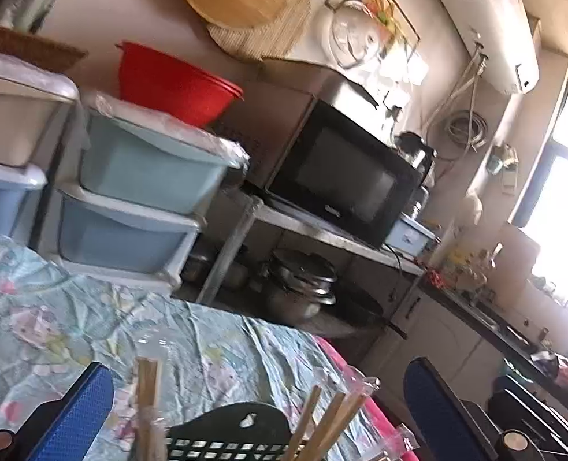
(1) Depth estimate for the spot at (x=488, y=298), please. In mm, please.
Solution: The depth is 1846 mm.
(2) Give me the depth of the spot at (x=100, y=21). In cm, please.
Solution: The spot at (x=100, y=21) sits about 68.9 cm away.
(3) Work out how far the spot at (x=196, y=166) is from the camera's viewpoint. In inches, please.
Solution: Around 26.5 in.
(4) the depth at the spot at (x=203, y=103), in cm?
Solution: About 66.6 cm.
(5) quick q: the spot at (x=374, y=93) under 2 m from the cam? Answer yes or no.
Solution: yes
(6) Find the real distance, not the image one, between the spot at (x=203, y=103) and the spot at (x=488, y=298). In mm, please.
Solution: They're about 1921 mm apart.
